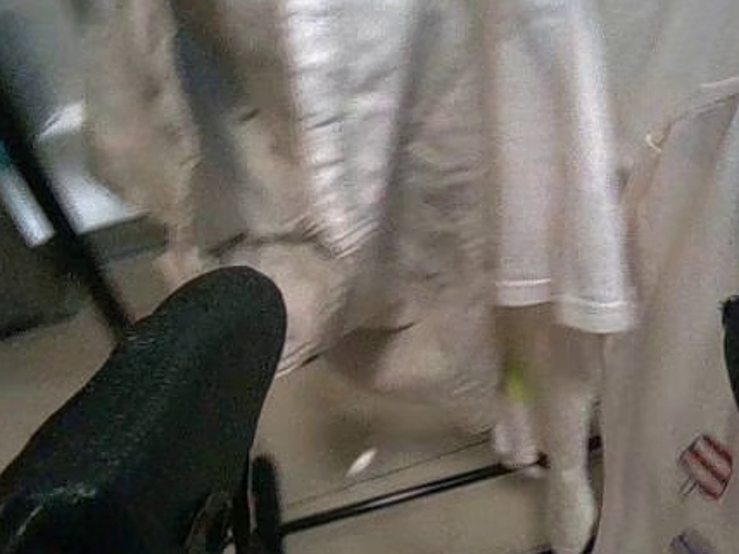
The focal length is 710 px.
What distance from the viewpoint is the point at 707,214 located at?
33.8 centimetres

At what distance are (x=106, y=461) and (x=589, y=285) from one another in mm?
358

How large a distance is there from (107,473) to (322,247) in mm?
355

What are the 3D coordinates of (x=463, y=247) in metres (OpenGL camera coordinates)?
(0.064, 0.020, -0.477)

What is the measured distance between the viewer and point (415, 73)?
0.398 metres

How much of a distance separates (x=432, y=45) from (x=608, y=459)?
1.118ft

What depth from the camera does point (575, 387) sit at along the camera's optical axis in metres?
0.543

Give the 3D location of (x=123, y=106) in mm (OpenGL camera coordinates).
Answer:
(-169, 118, -506)

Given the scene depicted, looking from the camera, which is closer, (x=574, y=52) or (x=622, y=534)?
(x=574, y=52)

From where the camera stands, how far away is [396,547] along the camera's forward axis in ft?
2.978

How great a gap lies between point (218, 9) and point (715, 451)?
0.408m

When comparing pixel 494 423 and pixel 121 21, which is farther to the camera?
pixel 494 423

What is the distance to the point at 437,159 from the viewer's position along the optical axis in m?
0.438

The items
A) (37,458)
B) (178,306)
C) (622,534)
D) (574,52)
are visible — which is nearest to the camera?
(37,458)

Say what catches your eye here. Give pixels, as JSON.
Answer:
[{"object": "shirt", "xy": [715, 415]}]

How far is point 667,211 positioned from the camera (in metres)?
0.362

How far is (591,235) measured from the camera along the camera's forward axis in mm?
379

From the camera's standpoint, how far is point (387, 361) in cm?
59.8
